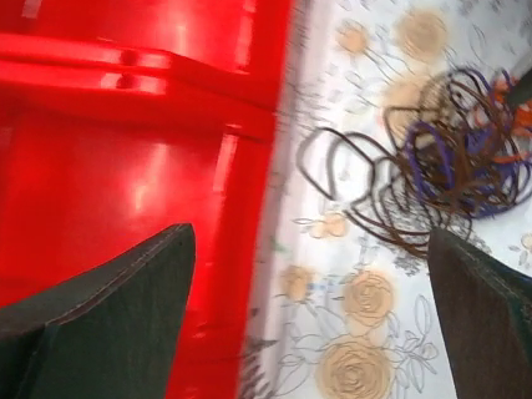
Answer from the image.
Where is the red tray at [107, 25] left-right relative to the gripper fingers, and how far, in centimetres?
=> left 12.3 centimetres
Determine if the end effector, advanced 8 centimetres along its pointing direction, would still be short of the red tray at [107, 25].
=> yes
